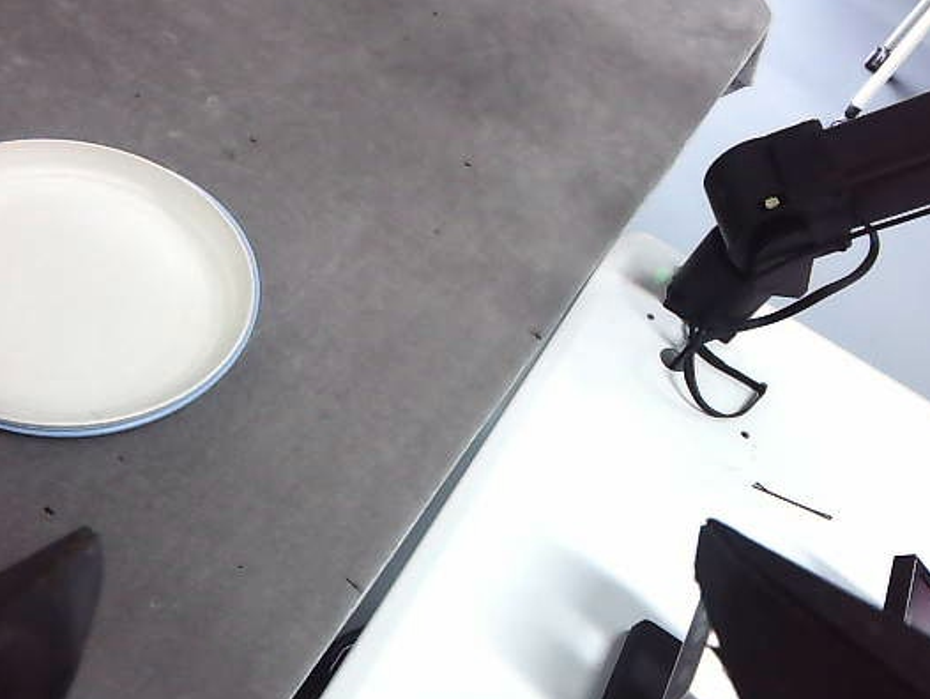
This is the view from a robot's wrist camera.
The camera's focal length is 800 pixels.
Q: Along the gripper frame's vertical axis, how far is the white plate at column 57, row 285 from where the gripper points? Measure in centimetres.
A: 5.9 centimeters down.
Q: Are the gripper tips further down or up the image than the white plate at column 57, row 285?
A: Down.
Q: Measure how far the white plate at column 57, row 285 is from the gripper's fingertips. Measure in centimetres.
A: 41.7 centimeters.
